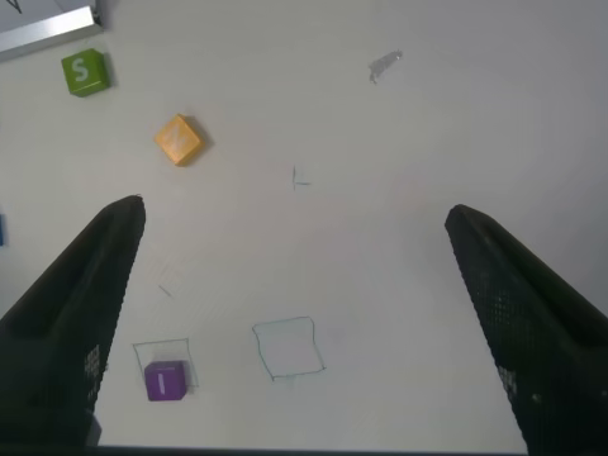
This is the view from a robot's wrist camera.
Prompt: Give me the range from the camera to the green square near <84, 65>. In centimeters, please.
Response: Estimated at 32.9cm.

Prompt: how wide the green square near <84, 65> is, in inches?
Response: Somewhere near 1.3in.

